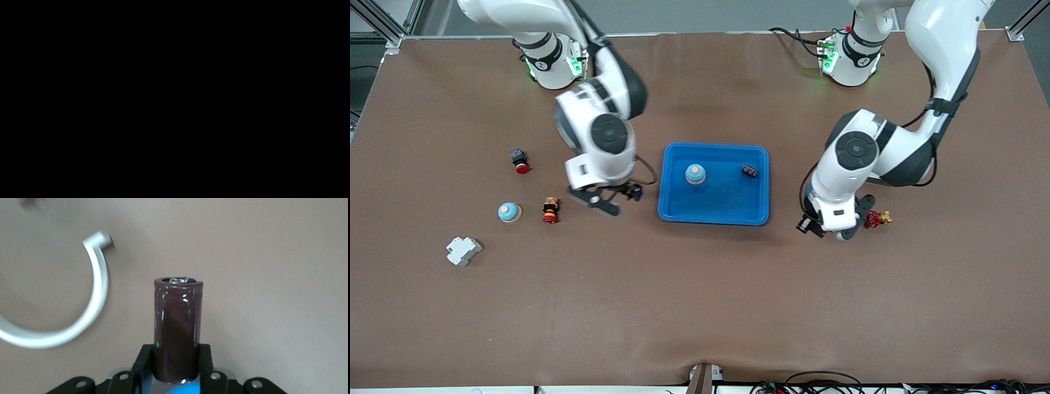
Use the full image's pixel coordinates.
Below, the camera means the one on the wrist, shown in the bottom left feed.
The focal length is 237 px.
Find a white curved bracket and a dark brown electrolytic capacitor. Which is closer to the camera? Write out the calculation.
White curved bracket: at (78, 327), depth: about 28.5 cm
Dark brown electrolytic capacitor: at (178, 329), depth: about 13.8 cm
Comparison: 13.8 < 28.5
Closer to the camera: dark brown electrolytic capacitor
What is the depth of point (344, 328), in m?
0.320
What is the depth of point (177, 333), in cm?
13.8
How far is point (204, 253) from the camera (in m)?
0.305
